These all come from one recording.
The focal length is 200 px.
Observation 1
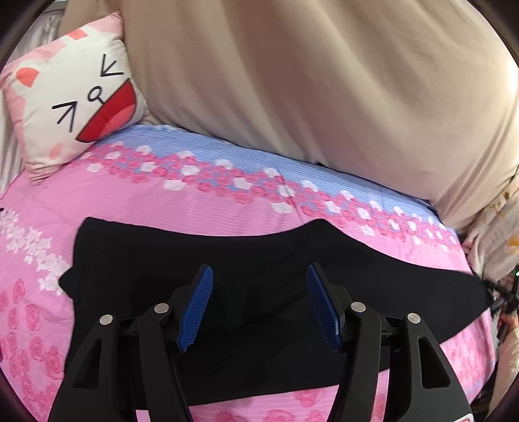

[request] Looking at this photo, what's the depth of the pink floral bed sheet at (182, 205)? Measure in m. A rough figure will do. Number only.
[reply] 0.30
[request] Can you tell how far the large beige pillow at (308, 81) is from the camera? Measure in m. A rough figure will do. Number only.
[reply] 0.30
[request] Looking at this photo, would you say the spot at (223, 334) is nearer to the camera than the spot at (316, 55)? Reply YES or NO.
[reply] YES
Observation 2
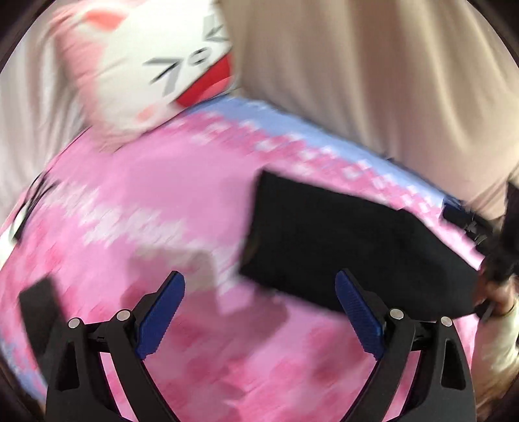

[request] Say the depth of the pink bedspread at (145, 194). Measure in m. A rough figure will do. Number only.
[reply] 0.24
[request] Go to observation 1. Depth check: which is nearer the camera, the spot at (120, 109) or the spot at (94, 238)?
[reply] spot at (94, 238)
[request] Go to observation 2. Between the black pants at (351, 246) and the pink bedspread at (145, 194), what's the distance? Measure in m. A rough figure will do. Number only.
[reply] 0.30
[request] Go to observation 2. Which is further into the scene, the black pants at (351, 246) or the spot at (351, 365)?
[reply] black pants at (351, 246)
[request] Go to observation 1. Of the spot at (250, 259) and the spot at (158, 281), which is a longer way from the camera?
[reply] spot at (250, 259)
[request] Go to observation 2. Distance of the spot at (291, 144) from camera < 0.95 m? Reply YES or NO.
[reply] YES
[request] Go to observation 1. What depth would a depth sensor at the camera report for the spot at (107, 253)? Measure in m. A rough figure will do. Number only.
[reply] 0.19
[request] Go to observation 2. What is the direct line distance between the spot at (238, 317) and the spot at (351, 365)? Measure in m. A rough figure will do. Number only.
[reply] 0.15
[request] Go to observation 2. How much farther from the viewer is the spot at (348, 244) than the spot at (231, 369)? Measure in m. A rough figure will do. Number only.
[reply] 0.12
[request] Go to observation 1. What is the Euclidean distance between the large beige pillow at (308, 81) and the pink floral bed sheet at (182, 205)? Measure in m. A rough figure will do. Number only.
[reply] 0.31
